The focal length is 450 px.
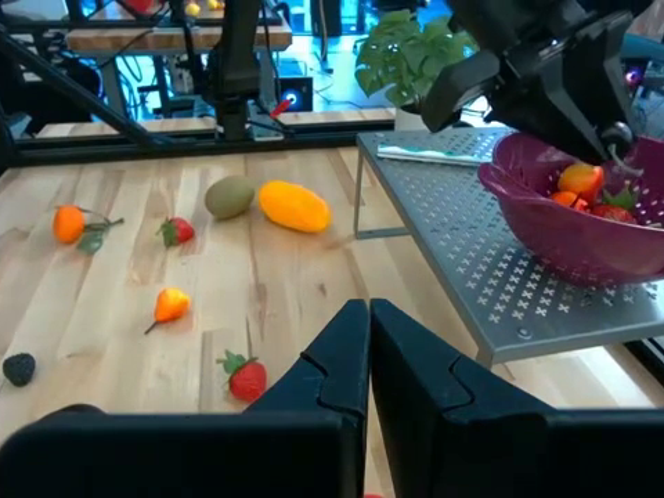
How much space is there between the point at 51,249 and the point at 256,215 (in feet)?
0.827

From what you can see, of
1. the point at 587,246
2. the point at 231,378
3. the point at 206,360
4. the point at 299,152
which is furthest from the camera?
the point at 299,152

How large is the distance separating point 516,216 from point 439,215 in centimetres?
11.0

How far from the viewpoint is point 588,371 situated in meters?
0.411

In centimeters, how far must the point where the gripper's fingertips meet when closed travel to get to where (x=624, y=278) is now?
21.6

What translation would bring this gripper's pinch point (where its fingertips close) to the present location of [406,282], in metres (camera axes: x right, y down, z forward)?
(0.072, 0.020, 0.397)

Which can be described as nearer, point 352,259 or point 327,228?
point 352,259

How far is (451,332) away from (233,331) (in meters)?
0.215

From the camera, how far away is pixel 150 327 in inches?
17.46

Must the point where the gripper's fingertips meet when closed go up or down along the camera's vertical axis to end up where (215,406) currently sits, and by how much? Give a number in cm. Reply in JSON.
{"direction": "down", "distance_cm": 11.2}

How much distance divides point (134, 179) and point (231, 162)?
15.2 centimetres

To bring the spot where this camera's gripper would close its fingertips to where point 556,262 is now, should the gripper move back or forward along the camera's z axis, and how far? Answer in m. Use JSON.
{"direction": "forward", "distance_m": 0.161}

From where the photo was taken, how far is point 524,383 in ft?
1.310

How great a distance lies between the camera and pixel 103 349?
42.0 centimetres

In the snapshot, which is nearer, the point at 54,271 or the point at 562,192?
the point at 562,192

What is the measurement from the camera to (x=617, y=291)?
29.4cm

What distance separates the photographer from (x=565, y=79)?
311 mm

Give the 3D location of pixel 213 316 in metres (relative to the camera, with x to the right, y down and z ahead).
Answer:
(-0.120, 0.068, 0.458)

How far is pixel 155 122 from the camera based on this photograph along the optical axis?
868 mm

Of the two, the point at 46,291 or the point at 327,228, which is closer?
the point at 46,291

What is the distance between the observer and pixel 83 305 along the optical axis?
1.531 feet

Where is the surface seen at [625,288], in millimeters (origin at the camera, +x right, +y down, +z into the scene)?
(194, 26, 296)

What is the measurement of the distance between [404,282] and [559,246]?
10.19 inches

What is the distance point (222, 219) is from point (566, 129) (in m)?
0.439

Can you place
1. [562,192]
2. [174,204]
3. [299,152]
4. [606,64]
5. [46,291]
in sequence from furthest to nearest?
[299,152] > [174,204] > [46,291] > [562,192] > [606,64]

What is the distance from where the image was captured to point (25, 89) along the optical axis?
1591 millimetres

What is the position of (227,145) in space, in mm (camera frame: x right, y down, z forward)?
(-178, -175, 766)
